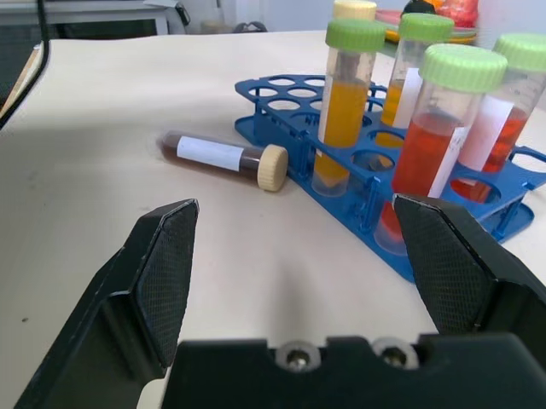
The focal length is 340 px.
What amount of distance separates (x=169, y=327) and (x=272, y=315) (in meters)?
0.106

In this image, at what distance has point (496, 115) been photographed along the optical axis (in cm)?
18.7

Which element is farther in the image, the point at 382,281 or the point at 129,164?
the point at 129,164

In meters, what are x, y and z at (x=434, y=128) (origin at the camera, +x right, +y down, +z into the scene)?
(0.077, -0.036, 0.155)

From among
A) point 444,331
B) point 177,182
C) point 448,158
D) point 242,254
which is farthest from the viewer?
point 177,182

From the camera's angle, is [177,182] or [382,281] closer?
[382,281]

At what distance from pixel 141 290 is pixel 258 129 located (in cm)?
25.2

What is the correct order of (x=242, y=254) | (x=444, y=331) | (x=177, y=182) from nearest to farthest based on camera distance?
(x=444, y=331) < (x=242, y=254) < (x=177, y=182)

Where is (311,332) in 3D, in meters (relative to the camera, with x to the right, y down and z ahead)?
(0.021, 0.063, 0.164)

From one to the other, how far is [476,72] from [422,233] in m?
0.090

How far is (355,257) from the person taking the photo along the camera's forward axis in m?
0.207

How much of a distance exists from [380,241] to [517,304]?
14.5 centimetres

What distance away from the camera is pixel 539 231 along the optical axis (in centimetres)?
23.1

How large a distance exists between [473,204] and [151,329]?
7.31 inches

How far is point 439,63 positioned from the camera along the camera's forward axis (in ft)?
0.462

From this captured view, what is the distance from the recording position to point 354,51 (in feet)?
0.624

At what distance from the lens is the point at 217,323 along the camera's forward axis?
0.166m

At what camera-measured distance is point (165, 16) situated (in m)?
1.197

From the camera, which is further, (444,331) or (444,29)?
(444,29)

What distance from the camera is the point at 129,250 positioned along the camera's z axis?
0.070 meters

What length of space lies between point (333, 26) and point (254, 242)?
0.136 metres

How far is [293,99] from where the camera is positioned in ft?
0.957

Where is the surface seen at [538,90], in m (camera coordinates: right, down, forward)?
(0.143, -0.061, 0.176)
